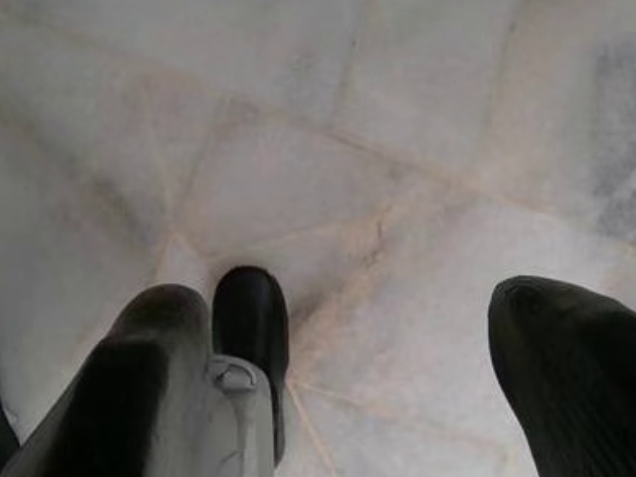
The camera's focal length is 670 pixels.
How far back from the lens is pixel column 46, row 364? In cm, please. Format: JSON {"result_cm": 63.9}
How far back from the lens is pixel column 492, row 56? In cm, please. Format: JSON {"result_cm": 67.9}
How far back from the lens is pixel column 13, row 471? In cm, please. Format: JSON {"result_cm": 6.1}
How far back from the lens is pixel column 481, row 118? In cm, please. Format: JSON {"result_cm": 67.3}
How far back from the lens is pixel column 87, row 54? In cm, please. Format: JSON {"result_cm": 66.5}
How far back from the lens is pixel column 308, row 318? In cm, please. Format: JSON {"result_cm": 64.9}
